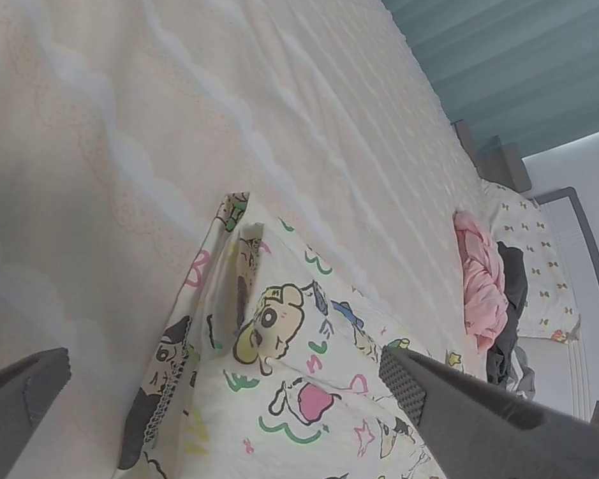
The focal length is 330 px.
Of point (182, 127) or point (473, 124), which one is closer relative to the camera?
point (182, 127)

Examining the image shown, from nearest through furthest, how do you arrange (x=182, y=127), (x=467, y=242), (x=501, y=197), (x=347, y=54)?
(x=182, y=127)
(x=347, y=54)
(x=467, y=242)
(x=501, y=197)

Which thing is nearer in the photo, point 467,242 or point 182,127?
point 182,127

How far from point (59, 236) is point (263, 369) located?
100 millimetres

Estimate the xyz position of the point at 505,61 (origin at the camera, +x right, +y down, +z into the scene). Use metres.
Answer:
(0.980, -0.756, 1.294)

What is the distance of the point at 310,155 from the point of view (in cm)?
26.1

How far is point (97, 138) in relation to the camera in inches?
4.59

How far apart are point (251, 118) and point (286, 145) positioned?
38 mm

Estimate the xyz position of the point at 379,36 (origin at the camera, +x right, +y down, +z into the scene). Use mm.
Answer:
(200, -448, 671)

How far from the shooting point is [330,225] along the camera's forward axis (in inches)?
10.31

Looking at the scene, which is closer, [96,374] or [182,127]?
[96,374]

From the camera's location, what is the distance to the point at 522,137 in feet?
5.587

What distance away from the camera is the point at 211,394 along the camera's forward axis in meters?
0.123

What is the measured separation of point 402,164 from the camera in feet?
1.604

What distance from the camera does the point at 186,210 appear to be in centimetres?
15.3

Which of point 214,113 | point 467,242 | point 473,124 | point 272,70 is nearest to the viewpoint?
point 214,113

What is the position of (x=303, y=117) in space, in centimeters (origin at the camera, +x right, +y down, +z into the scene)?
(0.5, -10.1, 26.7)

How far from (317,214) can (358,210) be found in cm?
7.6

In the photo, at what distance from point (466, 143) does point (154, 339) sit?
1900 mm

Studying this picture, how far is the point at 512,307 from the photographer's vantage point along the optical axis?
82.5cm

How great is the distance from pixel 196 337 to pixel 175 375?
0.019m

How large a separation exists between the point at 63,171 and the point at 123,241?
1.47 inches

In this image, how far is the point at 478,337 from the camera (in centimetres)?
69.5
